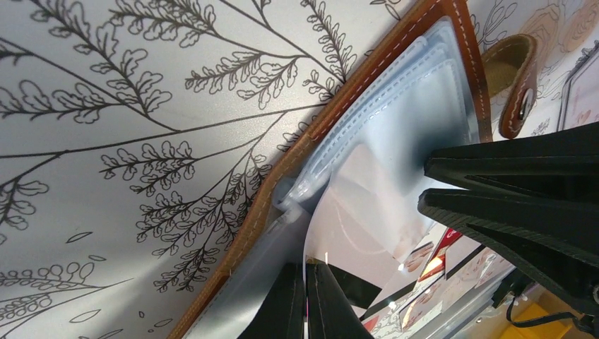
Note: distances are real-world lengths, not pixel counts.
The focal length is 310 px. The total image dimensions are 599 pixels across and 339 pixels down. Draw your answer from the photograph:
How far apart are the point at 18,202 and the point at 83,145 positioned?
1.6 centimetres

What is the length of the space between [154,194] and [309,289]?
4.7 cm

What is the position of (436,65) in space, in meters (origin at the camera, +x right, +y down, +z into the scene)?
(0.043, -0.033, 0.096)

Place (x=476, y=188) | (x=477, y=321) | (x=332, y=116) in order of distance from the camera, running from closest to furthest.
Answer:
1. (x=332, y=116)
2. (x=476, y=188)
3. (x=477, y=321)

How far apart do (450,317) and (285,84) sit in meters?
0.363

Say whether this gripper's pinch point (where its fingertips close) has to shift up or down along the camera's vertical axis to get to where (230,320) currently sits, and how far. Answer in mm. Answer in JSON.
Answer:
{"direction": "down", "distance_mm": 21}

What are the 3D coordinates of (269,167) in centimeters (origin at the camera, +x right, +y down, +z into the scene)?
(-0.9, 0.0, 8.6)

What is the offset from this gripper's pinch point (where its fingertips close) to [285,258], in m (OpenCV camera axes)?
(-0.007, -0.003, 0.010)

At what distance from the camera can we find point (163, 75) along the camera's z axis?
59mm

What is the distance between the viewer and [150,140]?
0.211ft

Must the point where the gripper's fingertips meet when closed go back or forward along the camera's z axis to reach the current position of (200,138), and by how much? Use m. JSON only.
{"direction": "back", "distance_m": 0.025}

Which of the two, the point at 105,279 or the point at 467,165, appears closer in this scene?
the point at 105,279

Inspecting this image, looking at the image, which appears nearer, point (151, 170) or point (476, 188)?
point (151, 170)

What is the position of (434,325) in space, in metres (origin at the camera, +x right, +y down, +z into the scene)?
(0.139, 0.164, 0.317)

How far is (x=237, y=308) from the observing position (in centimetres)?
10.9

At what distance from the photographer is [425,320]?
0.284 metres

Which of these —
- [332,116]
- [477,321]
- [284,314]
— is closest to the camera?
[284,314]

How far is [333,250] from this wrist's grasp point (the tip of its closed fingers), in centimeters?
2.2

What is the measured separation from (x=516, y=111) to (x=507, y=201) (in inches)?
1.38

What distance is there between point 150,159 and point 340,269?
8.4cm

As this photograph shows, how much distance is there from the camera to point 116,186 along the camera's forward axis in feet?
0.216

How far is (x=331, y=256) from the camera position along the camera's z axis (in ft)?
0.377

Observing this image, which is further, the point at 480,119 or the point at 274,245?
the point at 480,119

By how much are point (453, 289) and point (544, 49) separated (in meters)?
0.215

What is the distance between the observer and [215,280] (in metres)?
0.098

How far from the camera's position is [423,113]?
0.345ft

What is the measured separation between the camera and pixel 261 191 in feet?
0.287
